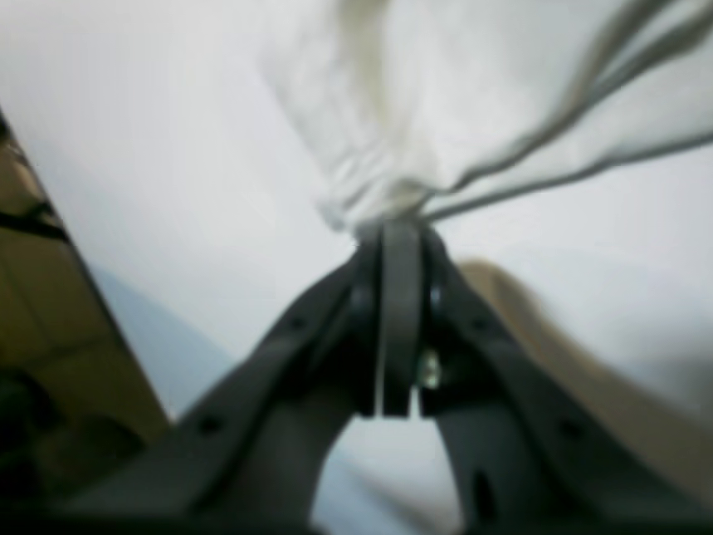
Tell me how far into the scene the table near (165, 146) sits, measured from the camera.
1) 0.193 m
2) 0.271 m

1)

Hey, which is nearer the camera, the spot at pixel (539, 417) or the t-shirt near (515, 89)?
1) the spot at pixel (539, 417)
2) the t-shirt near (515, 89)

1)

What is the true 3D distance from the table near (165, 146) to the t-shirt near (515, 89)?
1) 0.014 m
2) 0.031 m
3) 0.067 m
4) 0.144 m

4)

From the camera's point of view, is the spot at pixel (399, 362) more than 0.2 m away?
1) No
2) Yes

1)

Pick the farther one: the spot at pixel (203, 292) or the spot at pixel (637, 333).
1) the spot at pixel (203, 292)
2) the spot at pixel (637, 333)

1)

Which one is closer to the lens, the spot at pixel (482, 364) or the spot at pixel (647, 396), in this image?
1) the spot at pixel (647, 396)
2) the spot at pixel (482, 364)

2)

